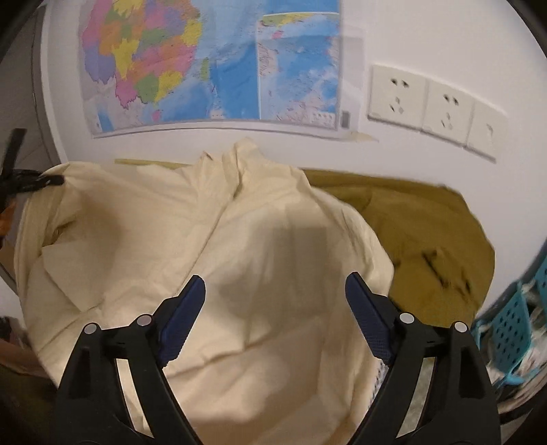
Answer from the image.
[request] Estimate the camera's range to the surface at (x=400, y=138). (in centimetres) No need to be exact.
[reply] Along the camera's viewing axis, the surface at (x=400, y=138) is 22 cm out.
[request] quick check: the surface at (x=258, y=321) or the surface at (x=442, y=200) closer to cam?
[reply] Between the surface at (x=258, y=321) and the surface at (x=442, y=200), the one that comes first in depth is the surface at (x=258, y=321).
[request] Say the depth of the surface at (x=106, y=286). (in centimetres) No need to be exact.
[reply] The range from the camera to the surface at (x=106, y=286) is 20 cm.
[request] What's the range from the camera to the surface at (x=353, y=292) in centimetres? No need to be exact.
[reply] Judging by eye, the surface at (x=353, y=292) is 10 cm from the camera.
